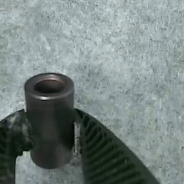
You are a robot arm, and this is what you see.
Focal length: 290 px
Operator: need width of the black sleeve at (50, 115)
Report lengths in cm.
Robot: Roughly 1.9 centimetres.
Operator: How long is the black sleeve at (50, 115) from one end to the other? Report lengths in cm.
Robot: Around 4.2 centimetres long.
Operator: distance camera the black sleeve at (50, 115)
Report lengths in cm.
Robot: Maybe 11.4 centimetres.
